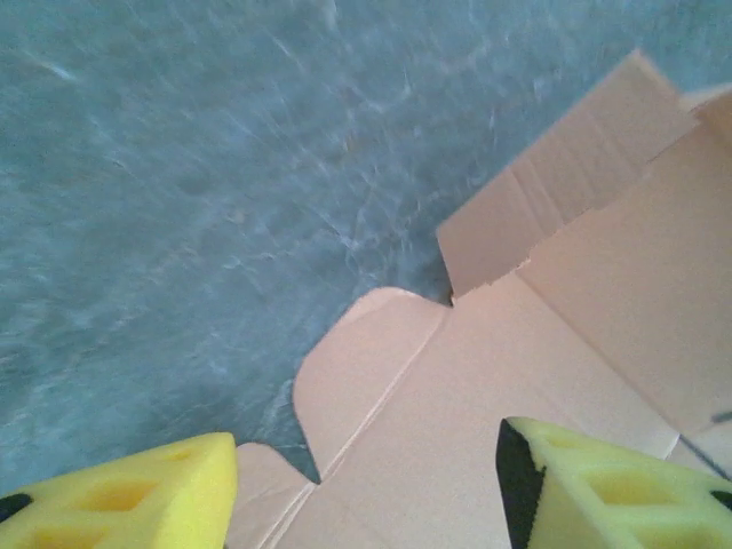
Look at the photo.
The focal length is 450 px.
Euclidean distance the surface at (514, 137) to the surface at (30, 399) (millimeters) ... 266
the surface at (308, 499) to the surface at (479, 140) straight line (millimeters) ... 205
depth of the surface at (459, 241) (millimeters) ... 201
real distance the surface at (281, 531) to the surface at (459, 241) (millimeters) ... 138
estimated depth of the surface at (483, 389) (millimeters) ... 214
